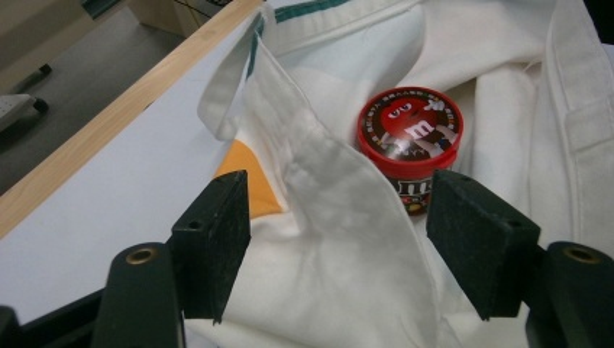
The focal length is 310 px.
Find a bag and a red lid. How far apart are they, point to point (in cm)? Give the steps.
Bag: at (346, 283), depth ≈ 16.6 cm
Red lid: at (410, 119), depth ≈ 19.4 cm
Difference in the image plane ≈ 10.1 cm
Depth difference = 19.4 - 16.6 = 2.8 cm
Distance = √(difference in the image plane² + depth difference²) = √(10.1² + 2.8²) = 10.5 cm
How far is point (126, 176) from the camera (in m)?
0.32
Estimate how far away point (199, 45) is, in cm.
46.9
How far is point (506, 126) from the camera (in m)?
0.22
